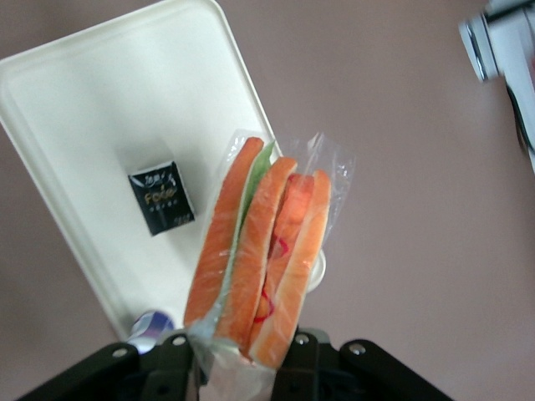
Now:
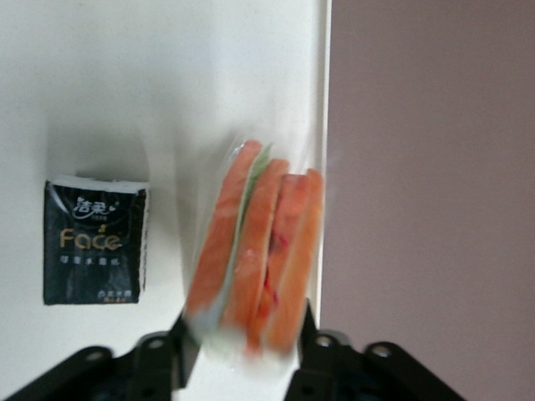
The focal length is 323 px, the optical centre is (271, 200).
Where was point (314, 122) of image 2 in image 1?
[248, 88]
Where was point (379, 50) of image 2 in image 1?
[267, 30]
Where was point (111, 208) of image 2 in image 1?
[162, 176]
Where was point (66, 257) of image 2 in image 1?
[152, 208]
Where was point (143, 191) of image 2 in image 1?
[173, 162]
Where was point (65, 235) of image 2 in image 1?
[147, 197]
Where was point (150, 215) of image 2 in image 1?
[183, 174]
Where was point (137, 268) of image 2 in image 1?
[187, 202]
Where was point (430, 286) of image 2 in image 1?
[365, 155]
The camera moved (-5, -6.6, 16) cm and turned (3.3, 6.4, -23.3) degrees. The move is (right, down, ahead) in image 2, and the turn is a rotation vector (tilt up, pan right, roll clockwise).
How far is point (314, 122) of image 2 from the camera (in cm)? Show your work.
In image 1: (248, 88)
Lens distortion: small
Corrected for the turn = (248, 88) rotated by (-3.3, -6.4, 23.3) degrees = (255, 100)
Disparity in x = 255 - 314 = -59 px
Pixels from centre = 255 - 271 = -16 px
Depth = (focal length · move right - pixels from centre · move ahead) / disparity = (323 · (-5) - (-16) · 16) / (-59) = (-1615 - (-256)) / (-59) = -1359 / (-59) = 23.0 cm
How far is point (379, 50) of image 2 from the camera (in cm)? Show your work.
In image 1: (267, 30)
Lens distortion: small
Corrected for the turn = (267, 30) rotated by (-3.3, -6.4, 23.3) degrees = (294, 58)
Disparity in x = 294 - 379 = -85 px
Pixels from centre = 294 - 271 = 23 px
Depth = (focal length · move right - pixels from centre · move ahead) / disparity = (323 · (-5) - 23 · 16) / (-85) = (-1615 - 368) / (-85) = -1983 / (-85) = 23.3 cm
